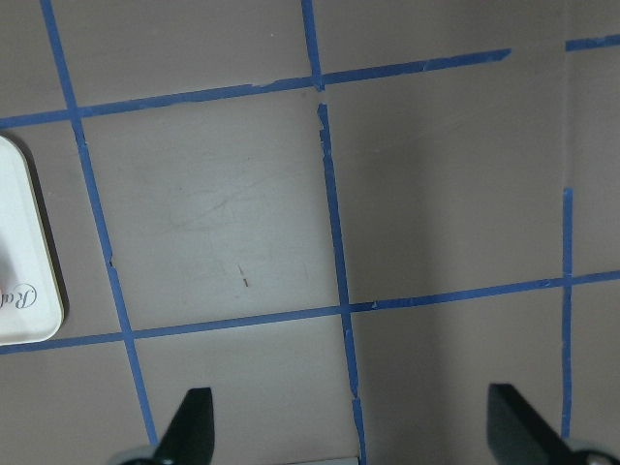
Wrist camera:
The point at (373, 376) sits 513 mm from the camera.
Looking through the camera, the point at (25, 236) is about 465 mm away.
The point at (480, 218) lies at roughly 469 mm from the camera.
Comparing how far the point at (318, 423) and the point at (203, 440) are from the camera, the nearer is the point at (203, 440).
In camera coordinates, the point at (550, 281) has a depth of 487 mm.
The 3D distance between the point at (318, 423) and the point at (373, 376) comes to 89 mm.
